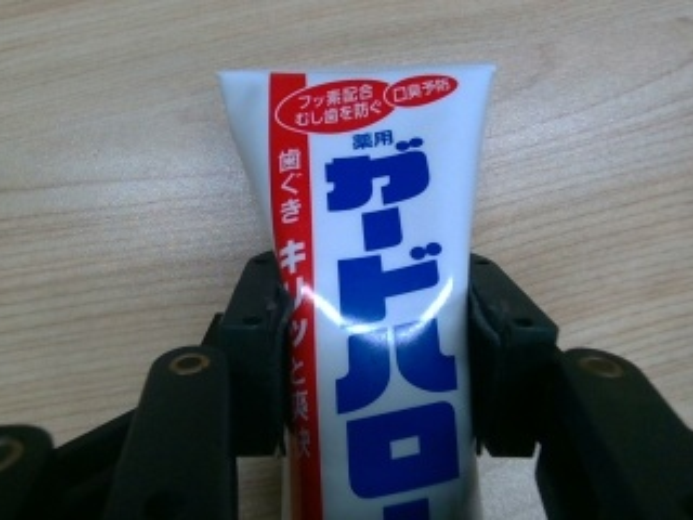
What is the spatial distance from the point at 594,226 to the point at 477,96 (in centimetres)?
5.6

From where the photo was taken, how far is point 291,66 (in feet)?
0.400

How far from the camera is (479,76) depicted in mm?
86

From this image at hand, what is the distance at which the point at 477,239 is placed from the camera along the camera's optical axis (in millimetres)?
118

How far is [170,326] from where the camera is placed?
110 millimetres

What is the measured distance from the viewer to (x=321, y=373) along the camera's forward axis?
80 mm

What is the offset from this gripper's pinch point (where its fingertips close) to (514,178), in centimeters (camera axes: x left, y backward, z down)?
(-3.9, -0.7, -2.8)

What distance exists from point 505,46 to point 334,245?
8.2cm

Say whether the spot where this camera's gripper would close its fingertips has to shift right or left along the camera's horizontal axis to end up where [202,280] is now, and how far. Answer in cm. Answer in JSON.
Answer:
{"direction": "left", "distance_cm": 3.8}

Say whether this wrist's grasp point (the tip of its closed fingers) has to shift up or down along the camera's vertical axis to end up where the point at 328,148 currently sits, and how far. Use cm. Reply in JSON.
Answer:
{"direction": "up", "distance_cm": 2.7}

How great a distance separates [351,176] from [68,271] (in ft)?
0.250

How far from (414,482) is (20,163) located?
117mm

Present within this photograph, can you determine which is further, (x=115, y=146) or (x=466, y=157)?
(x=115, y=146)

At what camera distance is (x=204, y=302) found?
0.367ft

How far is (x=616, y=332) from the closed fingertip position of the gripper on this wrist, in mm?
63

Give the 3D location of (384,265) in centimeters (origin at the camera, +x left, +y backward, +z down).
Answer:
(-0.6, -8.2, 0.1)

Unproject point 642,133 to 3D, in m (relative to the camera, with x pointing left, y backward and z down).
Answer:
(-0.076, -0.125, -0.033)

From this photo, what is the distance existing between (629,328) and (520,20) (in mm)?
84

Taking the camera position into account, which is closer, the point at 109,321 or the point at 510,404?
the point at 510,404

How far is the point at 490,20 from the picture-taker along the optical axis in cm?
12.7

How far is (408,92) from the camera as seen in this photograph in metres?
0.085

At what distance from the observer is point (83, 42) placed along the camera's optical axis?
119 millimetres

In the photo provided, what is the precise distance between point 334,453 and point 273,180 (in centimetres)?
4.8

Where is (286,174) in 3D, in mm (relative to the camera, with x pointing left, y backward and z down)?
(11, -84, -15)

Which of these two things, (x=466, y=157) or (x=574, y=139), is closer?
(x=466, y=157)
